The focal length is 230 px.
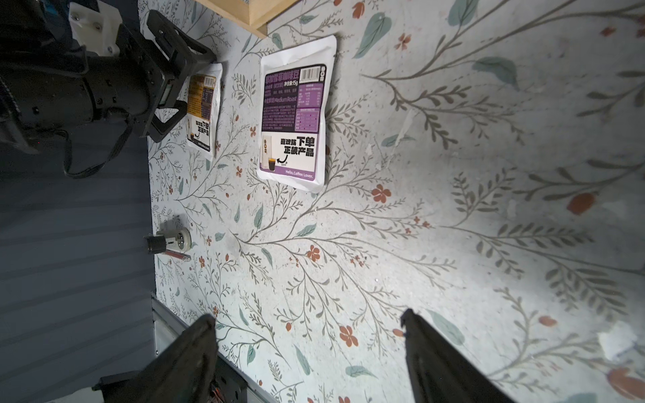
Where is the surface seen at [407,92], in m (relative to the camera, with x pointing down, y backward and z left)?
(-0.070, -0.162, -0.068)

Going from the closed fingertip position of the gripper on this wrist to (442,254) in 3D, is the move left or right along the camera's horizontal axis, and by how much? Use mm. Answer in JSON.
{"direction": "right", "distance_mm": 87}

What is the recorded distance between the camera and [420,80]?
6.16 inches

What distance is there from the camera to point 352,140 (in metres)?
0.192

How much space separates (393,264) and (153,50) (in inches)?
12.87

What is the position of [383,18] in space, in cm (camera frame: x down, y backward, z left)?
(-12.6, -17.1, -5.4)

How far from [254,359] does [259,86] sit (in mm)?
321

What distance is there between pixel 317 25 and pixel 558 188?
0.211m

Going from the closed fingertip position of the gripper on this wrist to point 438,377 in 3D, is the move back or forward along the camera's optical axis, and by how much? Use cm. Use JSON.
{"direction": "back", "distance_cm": 2.4}

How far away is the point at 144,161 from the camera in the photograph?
55.6cm

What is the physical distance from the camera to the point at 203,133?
1.129 feet

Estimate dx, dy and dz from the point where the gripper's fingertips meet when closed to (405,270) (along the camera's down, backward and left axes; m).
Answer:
(0.000, -0.074, -0.069)

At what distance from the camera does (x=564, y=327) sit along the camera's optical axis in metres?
0.119

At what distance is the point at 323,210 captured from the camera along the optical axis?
0.215 metres

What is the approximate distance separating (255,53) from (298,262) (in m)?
0.229

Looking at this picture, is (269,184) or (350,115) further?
(269,184)

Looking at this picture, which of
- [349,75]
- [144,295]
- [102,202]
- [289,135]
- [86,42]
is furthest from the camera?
[144,295]

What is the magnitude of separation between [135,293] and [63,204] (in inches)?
9.16

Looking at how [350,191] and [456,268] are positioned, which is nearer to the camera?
[456,268]

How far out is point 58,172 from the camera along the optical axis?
450 mm

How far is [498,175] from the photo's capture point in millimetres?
133

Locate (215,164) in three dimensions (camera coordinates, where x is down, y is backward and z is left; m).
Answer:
(-0.045, -0.335, 0.144)

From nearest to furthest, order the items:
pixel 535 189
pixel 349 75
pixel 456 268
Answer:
pixel 535 189
pixel 456 268
pixel 349 75

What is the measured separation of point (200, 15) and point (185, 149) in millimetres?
194

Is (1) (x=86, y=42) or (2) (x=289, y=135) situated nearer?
(2) (x=289, y=135)

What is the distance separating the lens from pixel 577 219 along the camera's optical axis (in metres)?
0.114

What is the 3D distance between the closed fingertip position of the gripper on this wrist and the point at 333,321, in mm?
133
